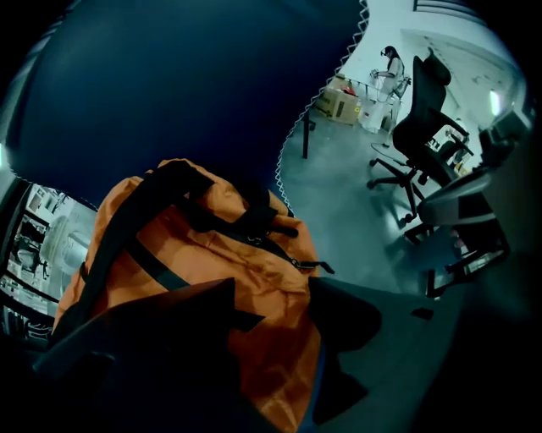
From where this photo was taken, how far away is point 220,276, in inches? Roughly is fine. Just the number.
4
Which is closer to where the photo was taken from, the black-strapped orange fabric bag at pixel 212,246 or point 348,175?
black-strapped orange fabric bag at pixel 212,246
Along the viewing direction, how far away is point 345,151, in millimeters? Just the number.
1088
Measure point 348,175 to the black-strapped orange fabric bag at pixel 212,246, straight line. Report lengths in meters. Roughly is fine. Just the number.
1.11
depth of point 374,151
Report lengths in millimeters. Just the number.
1190
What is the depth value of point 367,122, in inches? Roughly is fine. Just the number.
62
